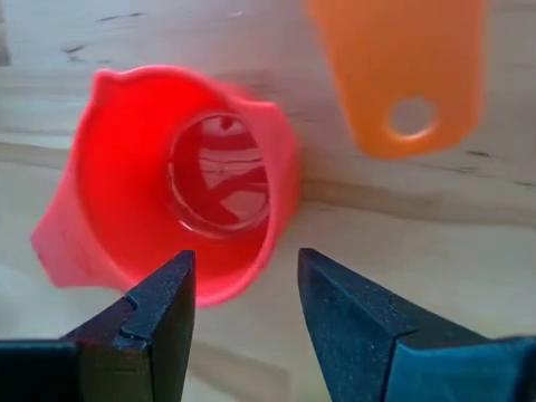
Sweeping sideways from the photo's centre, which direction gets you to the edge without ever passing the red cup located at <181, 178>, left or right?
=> Right.
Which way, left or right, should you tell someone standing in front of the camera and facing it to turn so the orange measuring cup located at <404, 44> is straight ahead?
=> Left.
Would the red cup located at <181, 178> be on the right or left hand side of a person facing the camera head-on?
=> Right.
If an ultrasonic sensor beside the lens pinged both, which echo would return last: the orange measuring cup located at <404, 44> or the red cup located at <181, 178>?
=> The red cup.
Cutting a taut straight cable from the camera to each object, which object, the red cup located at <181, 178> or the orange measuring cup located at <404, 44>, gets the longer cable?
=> The red cup.
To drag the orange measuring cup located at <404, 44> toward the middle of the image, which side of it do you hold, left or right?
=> Left.
